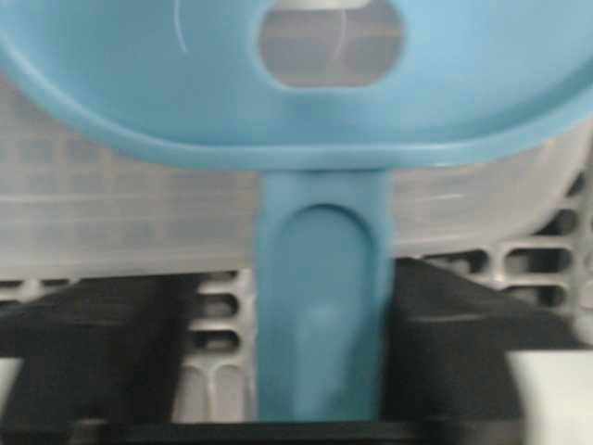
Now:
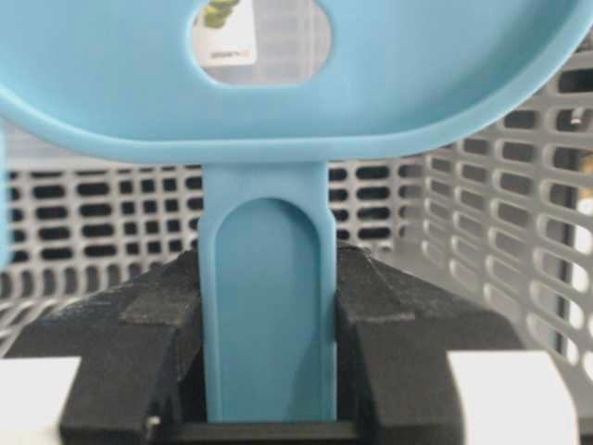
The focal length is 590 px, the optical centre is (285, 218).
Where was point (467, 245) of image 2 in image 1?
out of view
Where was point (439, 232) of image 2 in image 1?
out of view
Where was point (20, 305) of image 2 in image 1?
out of view
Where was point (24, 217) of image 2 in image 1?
out of view
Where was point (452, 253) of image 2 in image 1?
out of view
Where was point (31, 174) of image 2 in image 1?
out of view
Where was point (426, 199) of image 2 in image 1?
out of view
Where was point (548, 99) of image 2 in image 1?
out of view
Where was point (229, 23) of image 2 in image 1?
out of view
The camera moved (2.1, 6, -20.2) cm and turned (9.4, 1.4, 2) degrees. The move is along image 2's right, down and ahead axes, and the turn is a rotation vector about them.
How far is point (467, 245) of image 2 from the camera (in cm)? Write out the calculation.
In image 1: out of view, so can't triangulate
Depth ≈ 34.5 cm
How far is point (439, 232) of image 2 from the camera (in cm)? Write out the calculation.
In image 1: out of view, so can't triangulate
Depth ≈ 37.6 cm
